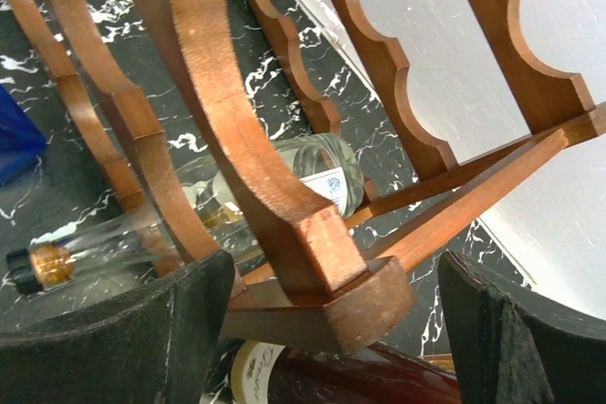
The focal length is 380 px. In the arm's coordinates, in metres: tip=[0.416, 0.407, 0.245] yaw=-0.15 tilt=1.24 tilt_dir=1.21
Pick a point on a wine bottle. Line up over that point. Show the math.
Wine bottle: at (104, 247)
Going straight down, the gripper lands at: (209, 302)
Gap right in the picture ~ -0.082 m
Gap up in the picture ~ 0.028 m
Picture right, in the arm's axes = (cos(yaw), sin(yaw)) = (cos(-0.15), sin(-0.15)) = (0.989, -0.149)
Picture up, in the arm's axes = (-sin(yaw), cos(yaw)) = (0.149, 0.989)
Move = gap right * picture right + gap up * picture up = -0.082 * (0.989, -0.149) + 0.028 * (0.149, 0.989) = (-0.077, 0.040) m
Target = tip + move = (0.416, 0.407) + (-0.077, 0.040) = (0.339, 0.447) m
Length of the move = sqrt((-0.077)**2 + 0.040**2) = 0.087 m
Lined up already (within 0.02 m)? 0.087 >= 0.02, so no
